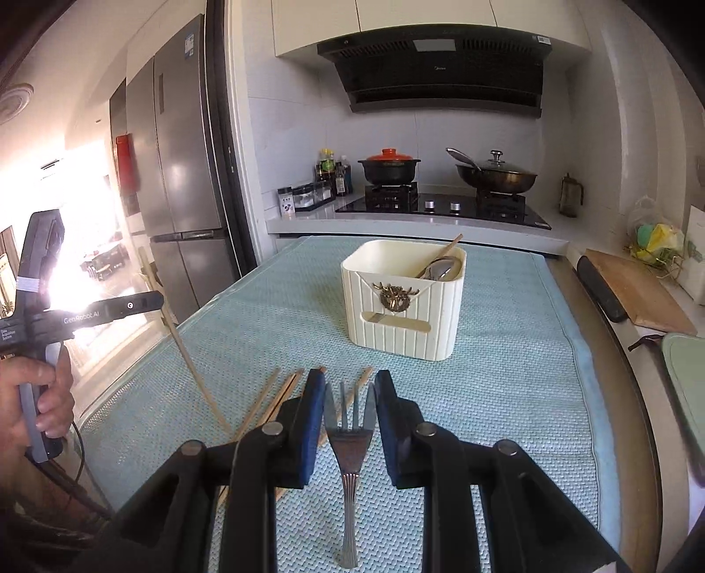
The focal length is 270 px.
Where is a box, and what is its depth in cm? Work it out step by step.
Pixel: (397, 313)
Opposite edges: (343, 291), (460, 305)
Apparent size = √((460 - 343)² + (305 - 291)²) = 118 px
Physical size ≈ 15.3 cm
Distance from the camera = focal length · physical size / apparent size = 270 · 15.3 / 118 = 35.0 cm
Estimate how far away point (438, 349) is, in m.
0.348
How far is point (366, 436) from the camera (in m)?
0.109
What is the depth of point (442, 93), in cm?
85.3
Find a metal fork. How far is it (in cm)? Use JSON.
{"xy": [348, 444], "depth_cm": 10.6}
